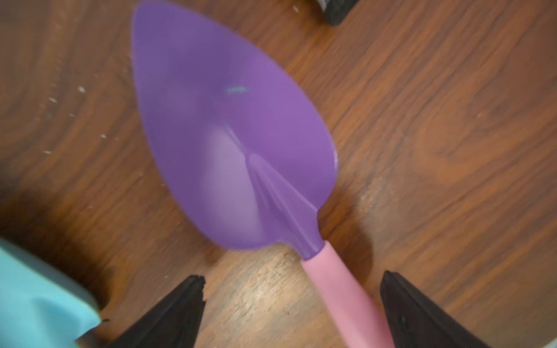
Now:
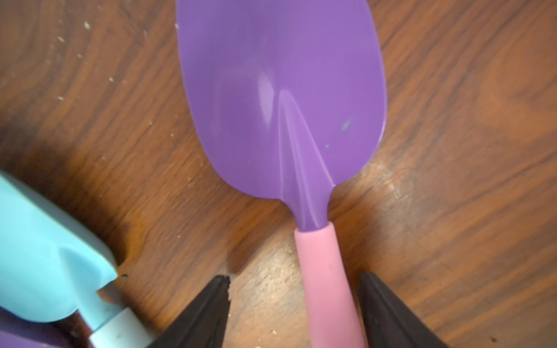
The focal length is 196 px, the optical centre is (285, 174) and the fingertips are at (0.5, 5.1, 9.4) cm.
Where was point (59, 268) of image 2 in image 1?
[32, 321]
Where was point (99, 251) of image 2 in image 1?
[83, 299]
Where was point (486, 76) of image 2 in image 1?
[417, 139]
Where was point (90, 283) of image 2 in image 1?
[68, 332]
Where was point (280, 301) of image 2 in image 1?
[263, 329]
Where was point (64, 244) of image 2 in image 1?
[40, 294]
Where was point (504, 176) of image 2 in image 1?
[436, 210]
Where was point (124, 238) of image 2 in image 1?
[107, 283]
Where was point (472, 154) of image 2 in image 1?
[412, 195]
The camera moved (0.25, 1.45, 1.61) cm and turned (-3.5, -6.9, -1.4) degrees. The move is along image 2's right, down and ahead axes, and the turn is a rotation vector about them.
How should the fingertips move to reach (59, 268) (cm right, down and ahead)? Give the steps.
Same point in image 1: (32, 321)
Lens distortion: small
With the camera's turn undone = (32, 321) rotated by (3.5, 6.9, 1.4) degrees = (92, 281)
Disparity in x = 92 - 59 = 33 px
Pixels from centre = 92 - 285 = -193 px
Depth = (focal length × move right - pixels from centre × move ahead) / disparity = (196 × 0.25 - (-193) × 1.61) / 33 = (49 - (-310.73)) / 33 = 359.73 / 33 = 10.9 cm
Right of the camera ≈ -12.6 cm
Down from the camera ≈ 4.9 cm
From the fingertips = (right, down, depth) - fingertips = (-12.6, 4.9, 10.9) - (0.5, 5.1, 9.4) = (-13.1, -0.2, 1.5) cm
Between the fingers? no
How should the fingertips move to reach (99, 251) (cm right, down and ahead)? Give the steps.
Same point in image 1: (83, 299)
Lens distortion: small
With the camera's turn undone = (83, 299) rotated by (3.5, 6.9, 1.4) degrees = (130, 267)
Disparity in x = 130 - 99 = 31 px
Pixels from centre = 130 - 285 = -155 px
Depth = (focal length × move right - pixels from centre × move ahead) / disparity = (196 × 0.25 - (-155) × 1.61) / 31 = (49 - (-249.55)) / 31 = 298.55 / 31 = 9.6 cm
Right of the camera ≈ -9.2 cm
Down from the camera ≈ 3.6 cm
From the fingertips = (right, down, depth) - fingertips = (-9.2, 3.6, 9.6) - (0.5, 5.1, 9.4) = (-9.7, -1.5, 0.2) cm
Between the fingers? no
